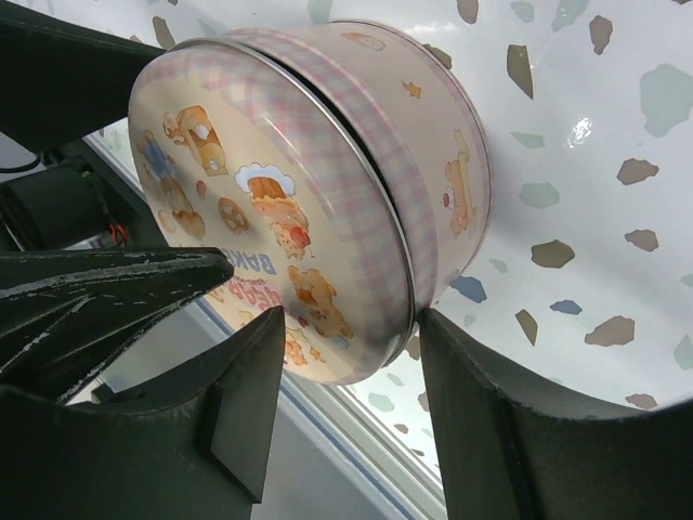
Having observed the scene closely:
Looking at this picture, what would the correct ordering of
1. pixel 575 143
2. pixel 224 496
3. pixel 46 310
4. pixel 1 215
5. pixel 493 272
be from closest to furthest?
pixel 224 496, pixel 46 310, pixel 575 143, pixel 493 272, pixel 1 215

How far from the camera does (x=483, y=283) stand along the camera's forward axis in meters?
0.191

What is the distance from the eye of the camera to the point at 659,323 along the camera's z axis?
0.155 metres

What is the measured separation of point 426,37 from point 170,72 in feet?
0.299

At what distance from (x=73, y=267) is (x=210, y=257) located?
0.033 m

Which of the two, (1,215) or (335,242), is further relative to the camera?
(1,215)

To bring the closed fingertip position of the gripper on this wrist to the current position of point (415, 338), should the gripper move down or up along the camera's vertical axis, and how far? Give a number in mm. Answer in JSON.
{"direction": "down", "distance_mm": 22}

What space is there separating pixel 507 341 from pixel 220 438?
6.08 inches

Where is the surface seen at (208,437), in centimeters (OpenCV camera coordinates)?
(-2.5, 2.9, 7.3)

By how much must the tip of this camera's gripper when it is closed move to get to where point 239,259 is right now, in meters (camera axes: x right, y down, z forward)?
(-0.040, -0.020, 0.005)

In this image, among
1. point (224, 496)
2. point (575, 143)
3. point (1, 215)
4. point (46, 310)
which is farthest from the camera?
point (1, 215)

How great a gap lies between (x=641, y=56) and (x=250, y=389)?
5.63 inches

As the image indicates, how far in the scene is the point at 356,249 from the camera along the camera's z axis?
0.115m

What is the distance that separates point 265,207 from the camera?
126mm

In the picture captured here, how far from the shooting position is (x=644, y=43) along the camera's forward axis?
121mm

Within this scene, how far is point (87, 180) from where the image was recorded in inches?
13.45

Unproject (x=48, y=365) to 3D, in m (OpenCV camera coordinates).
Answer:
(-0.088, 0.028, 0.120)

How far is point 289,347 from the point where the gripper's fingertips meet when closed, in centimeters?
3.3

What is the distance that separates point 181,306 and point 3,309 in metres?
0.043

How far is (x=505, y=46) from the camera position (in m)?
0.142

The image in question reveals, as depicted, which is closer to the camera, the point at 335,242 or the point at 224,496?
the point at 224,496

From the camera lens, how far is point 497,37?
0.467 ft

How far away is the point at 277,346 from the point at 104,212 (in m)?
0.298

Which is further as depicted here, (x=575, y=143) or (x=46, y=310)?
(x=575, y=143)

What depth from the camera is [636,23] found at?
0.121 meters

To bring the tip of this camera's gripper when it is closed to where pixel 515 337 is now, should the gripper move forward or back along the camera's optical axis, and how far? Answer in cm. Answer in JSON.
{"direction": "forward", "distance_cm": 4.6}

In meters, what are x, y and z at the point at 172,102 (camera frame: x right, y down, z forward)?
(-0.055, -0.050, 0.129)
